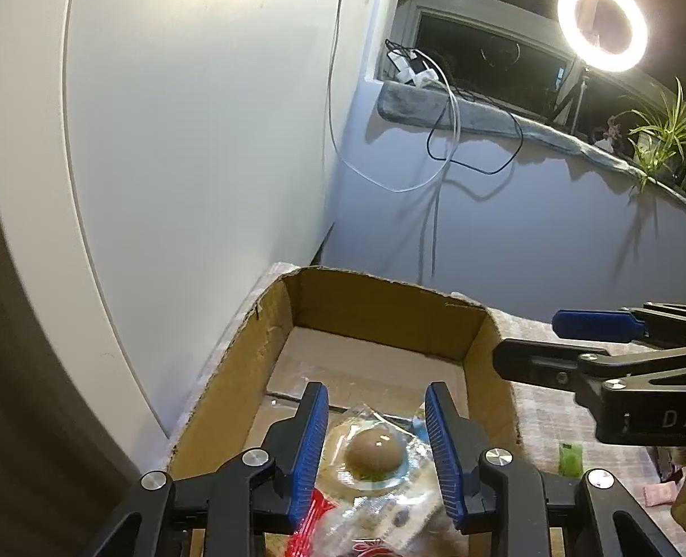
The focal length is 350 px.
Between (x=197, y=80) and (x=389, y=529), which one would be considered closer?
(x=389, y=529)

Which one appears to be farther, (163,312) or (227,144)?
(227,144)

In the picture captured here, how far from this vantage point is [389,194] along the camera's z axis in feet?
2.363

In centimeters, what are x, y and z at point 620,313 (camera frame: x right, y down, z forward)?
(14.8, 1.6, 14.2)

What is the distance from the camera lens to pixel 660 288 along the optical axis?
2.109ft

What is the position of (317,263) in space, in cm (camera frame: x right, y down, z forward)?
(-6.2, -3.6, 84.2)

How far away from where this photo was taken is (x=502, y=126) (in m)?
0.582

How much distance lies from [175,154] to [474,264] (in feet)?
2.316

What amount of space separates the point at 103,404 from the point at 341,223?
26.95 inches

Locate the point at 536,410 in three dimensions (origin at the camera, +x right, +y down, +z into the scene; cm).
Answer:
(16.5, 11.2, 24.8)

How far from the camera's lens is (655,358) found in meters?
0.078

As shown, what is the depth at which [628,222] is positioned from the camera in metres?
0.598

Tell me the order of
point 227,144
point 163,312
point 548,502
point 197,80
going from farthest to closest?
point 227,144 > point 163,312 > point 197,80 > point 548,502

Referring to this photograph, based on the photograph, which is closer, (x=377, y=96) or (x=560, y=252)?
(x=377, y=96)

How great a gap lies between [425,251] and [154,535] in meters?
0.765

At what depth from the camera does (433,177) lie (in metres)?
0.677

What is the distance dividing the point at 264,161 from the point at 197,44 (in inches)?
6.29

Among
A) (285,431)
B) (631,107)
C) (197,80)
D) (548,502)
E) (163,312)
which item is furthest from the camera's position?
(631,107)

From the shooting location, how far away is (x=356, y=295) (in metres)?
0.278

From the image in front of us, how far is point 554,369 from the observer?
111mm

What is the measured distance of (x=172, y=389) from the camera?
0.712ft

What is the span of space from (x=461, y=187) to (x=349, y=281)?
19.86 inches

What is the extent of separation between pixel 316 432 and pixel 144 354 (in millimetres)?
141
